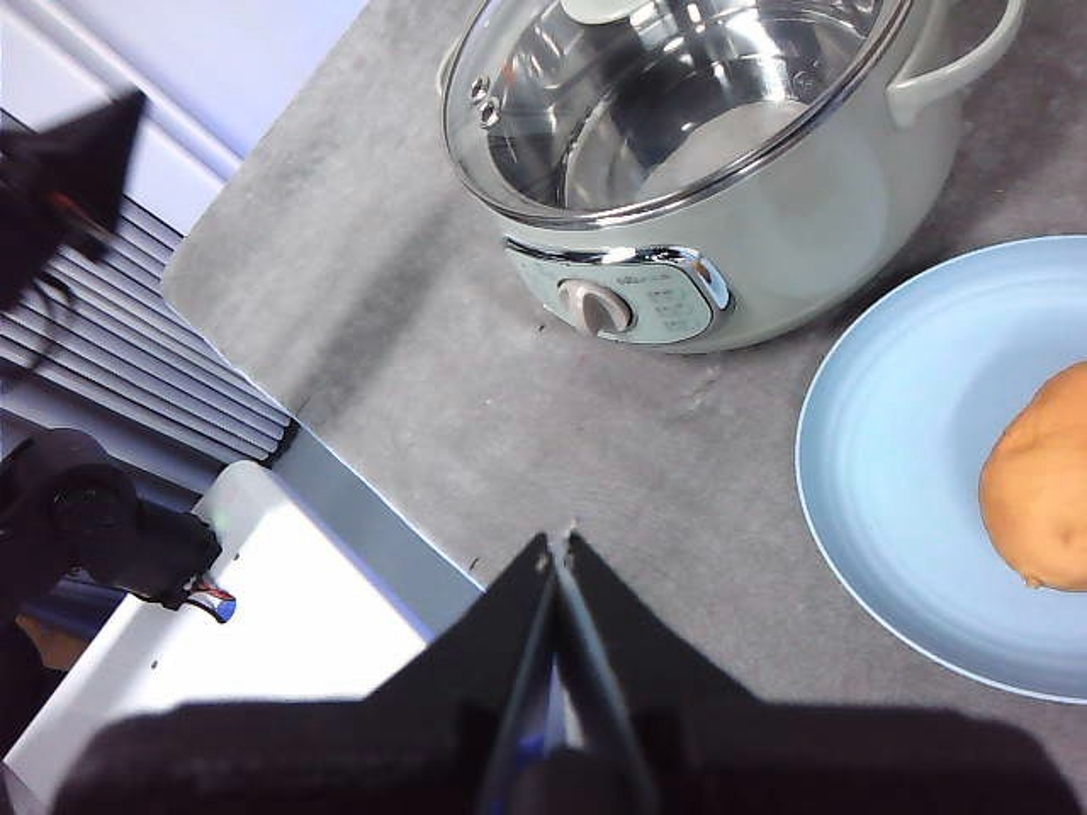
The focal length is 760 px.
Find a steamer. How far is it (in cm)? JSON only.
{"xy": [799, 223], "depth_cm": 32.9}
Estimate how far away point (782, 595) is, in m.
0.358
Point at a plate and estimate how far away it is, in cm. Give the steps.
Location: (901, 493)
Edge pixels: (940, 264), (940, 664)
Size in pixels = 664 - 264 = 400 px
Actual size ≈ 18.3 cm
Depth = focal length * actual size / size in pixels = 760 * 18.3 / 400 = 34.8 cm
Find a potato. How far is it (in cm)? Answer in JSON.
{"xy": [1040, 484], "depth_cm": 27.7}
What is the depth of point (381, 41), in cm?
76.8
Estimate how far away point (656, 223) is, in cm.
32.1
